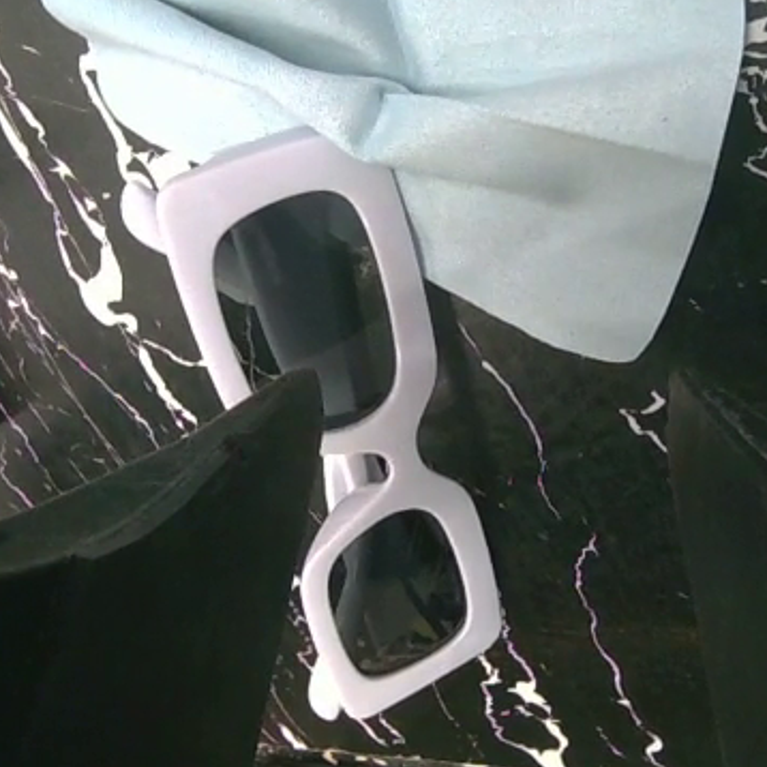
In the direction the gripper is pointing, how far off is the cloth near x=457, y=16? roughly 1.9 inches
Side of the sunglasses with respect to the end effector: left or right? left
